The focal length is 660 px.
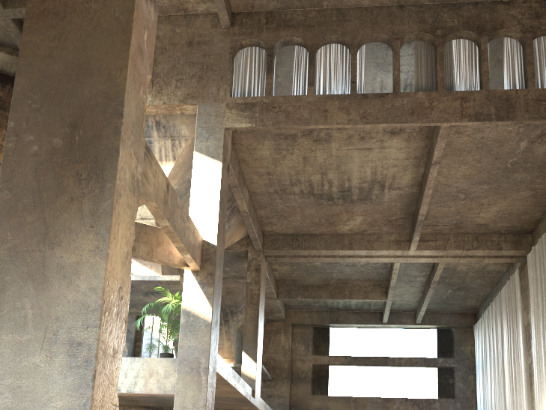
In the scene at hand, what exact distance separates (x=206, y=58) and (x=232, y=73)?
632 mm

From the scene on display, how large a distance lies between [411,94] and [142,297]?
7.96 meters

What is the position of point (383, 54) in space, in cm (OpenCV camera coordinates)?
(310, -417, 1959)

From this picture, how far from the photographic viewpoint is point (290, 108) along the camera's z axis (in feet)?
45.9

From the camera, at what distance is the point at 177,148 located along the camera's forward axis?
1487 cm

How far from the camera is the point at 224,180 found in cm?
1381

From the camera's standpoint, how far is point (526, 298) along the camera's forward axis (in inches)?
790

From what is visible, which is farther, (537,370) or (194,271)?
(537,370)

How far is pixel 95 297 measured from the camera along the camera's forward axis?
543 cm

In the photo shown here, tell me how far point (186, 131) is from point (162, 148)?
0.66 m

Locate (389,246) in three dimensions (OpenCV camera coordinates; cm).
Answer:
(355, 128, 2021)

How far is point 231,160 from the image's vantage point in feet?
51.1

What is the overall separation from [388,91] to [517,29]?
23.7 feet

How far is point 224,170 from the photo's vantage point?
1384 cm

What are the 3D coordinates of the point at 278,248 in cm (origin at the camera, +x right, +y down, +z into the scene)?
(19, 135, 2061)

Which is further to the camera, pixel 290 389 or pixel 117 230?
pixel 290 389

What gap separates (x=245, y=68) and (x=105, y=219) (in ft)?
32.0

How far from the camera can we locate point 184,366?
1202 centimetres

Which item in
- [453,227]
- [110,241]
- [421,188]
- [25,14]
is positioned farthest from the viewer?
[453,227]

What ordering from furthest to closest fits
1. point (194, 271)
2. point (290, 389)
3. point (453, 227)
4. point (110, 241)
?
point (290, 389)
point (453, 227)
point (194, 271)
point (110, 241)

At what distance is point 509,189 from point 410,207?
2.64 metres

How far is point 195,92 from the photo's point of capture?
14420 millimetres

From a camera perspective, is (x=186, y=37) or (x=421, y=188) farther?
(x=421, y=188)
